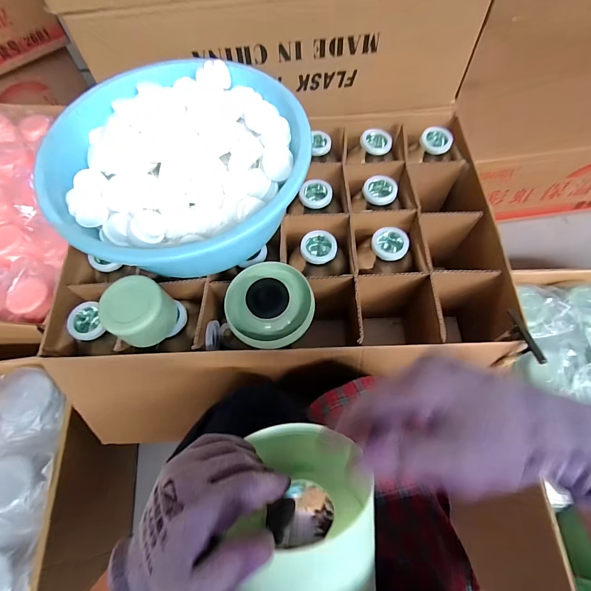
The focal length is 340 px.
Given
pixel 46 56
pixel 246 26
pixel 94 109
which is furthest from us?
pixel 46 56

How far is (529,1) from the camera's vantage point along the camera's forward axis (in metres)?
1.159

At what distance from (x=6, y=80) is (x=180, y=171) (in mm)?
951

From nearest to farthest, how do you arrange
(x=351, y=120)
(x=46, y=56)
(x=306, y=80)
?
1. (x=306, y=80)
2. (x=351, y=120)
3. (x=46, y=56)

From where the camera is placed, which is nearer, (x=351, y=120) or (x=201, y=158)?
(x=201, y=158)

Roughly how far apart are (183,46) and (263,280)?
1.388 feet

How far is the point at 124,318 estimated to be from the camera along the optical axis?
42.2 cm

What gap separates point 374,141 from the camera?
0.635m

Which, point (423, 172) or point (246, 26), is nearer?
point (246, 26)

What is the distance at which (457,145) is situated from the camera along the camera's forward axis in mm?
645

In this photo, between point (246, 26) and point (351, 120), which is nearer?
point (246, 26)

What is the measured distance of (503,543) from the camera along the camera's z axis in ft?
1.704

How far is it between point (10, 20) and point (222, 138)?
3.160 feet

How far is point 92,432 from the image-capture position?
0.559 meters

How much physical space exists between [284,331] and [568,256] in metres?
1.138

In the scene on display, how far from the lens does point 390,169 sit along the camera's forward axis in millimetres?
617

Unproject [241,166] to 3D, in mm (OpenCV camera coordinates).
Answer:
(-82, -196, 520)

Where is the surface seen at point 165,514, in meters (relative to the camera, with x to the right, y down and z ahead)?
(-0.085, 0.143, 0.224)

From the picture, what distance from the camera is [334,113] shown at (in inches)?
26.46

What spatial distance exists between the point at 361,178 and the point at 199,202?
296mm

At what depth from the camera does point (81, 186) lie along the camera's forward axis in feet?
1.518

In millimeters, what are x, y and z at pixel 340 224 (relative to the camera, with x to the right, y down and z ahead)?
(74, -118, 569)

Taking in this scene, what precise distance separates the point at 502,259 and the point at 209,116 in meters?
0.496
